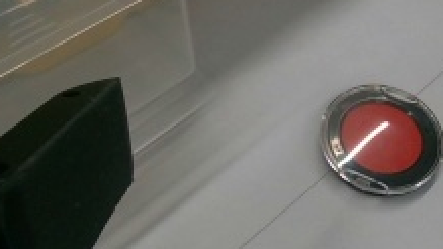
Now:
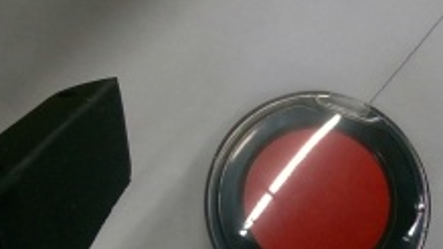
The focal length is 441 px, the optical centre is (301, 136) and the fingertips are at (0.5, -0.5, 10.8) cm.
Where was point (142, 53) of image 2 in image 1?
[282, 62]
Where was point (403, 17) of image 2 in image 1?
[432, 58]
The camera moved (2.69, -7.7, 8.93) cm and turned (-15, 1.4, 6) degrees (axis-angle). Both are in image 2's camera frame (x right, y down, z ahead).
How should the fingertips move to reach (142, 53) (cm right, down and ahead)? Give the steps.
Match in image 1: (282, 62)
Lens distortion: small
With the camera's turn undone = (282, 62) rotated by (15, -1.4, -6) degrees = (254, -62)
Parallax in y = -62 − 53 = -115 px
Pixels from centre = -62 − 136 = -198 px
Depth = (focal length × move down − pixels from centre × move ahead) / parallax = (441 × (-7.7) − (-198) × 8.93) / (-115) = (-3395.7 − (-1768.14)) / (-115) = -1627.56 / (-115) = 14.2 cm
Right of the camera = (x − centre x) × depth / focal length = (142 − 301) × 14.2 / 441 = -5.1 cm
Down from the camera = (y − centre y) × depth / focal length = (53 − 136) × 14.2 / 441 = -2.7 cm
From the fingertips = (right, down, depth) − fingertips = (-5.1, -2.7, 14.2) − (0.5, -0.5, 10.8) = (-5.6, -2.2, 3.4) cm
Would the fingertips close on that exact spot? no
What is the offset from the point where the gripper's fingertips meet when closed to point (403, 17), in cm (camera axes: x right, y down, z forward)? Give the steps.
Match in image 1: (432, 58)
Lens distortion: small
With the camera's turn undone = (432, 58) rotated by (15, -1.4, -6) degrees = (416, -83)
Parallax in y = -83 − 17 = -100 px
Pixels from centre = -83 − 136 = -219 px
Depth = (focal length × move down − pixels from centre × move ahead) / parallax = (441 × (-7.7) − (-219) × 8.93) / (-100) = (-3395.7 − (-1955.67)) / (-100) = -1440.03 / (-100) = 14.4 cm
Right of the camera = (x − centre x) × depth / focal length = (403 − 301) × 14.4 / 441 = 3.3 cm
Down from the camera = (y − centre y) × depth / focal length = (17 − 136) × 14.4 / 441 = -3.9 cm
From the fingertips = (right, down, depth) − fingertips = (3.3, -3.9, 14.4) − (0.5, -0.5, 10.8) = (2.8, -3.4, 3.6) cm
Would the fingertips close on that exact spot? no
